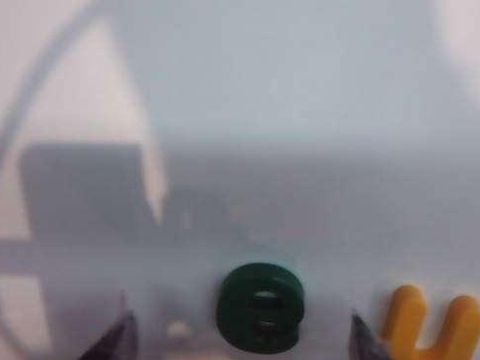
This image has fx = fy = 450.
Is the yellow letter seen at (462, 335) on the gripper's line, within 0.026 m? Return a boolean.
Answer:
false
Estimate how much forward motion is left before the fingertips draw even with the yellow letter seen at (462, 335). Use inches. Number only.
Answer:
0.5
